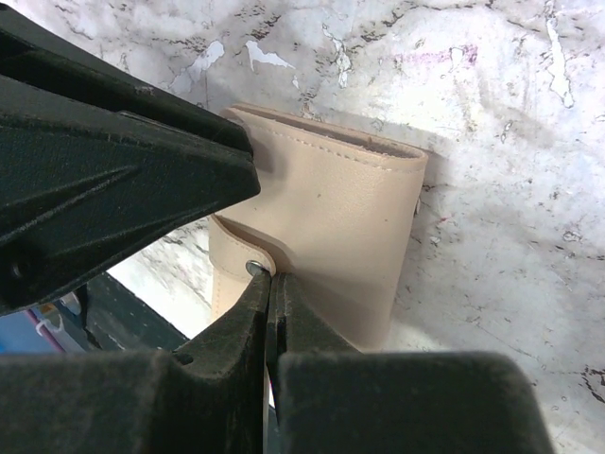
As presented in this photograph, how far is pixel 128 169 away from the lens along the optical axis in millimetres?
106

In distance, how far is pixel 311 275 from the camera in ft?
0.463

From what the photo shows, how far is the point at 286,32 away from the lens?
0.428 feet

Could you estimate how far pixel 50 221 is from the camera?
0.109 meters

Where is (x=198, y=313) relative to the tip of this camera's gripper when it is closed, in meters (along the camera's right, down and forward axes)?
(-0.050, 0.030, 0.083)

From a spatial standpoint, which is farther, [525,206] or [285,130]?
[285,130]

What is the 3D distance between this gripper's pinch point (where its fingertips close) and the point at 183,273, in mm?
93

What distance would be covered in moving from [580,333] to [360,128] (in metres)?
0.086

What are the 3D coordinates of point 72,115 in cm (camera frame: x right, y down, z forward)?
(-5.3, -2.6, 9.4)

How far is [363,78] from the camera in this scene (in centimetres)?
12.2

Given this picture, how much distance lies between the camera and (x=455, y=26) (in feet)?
0.338

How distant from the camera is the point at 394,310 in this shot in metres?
0.149

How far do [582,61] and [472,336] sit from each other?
85mm

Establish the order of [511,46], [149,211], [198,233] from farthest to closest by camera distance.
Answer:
[198,233], [149,211], [511,46]

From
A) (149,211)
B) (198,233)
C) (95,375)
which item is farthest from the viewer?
(198,233)

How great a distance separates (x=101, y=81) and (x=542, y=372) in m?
0.155

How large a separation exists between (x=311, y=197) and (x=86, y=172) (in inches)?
2.53

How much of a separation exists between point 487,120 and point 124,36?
153mm

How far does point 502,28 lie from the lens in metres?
0.097

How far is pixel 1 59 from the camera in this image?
0.333 ft

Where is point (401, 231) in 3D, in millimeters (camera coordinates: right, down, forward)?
(29, 1, 120)

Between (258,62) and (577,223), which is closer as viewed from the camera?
(577,223)

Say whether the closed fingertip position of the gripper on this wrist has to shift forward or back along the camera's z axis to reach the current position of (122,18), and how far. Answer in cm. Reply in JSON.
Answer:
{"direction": "forward", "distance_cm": 2.2}

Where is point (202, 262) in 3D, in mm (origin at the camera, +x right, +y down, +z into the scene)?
(-51, 18, 208)

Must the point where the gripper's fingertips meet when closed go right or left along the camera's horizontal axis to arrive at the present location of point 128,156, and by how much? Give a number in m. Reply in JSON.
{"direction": "left", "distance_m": 0.034}

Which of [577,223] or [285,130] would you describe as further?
[285,130]

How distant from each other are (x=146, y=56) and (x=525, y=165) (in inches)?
5.93
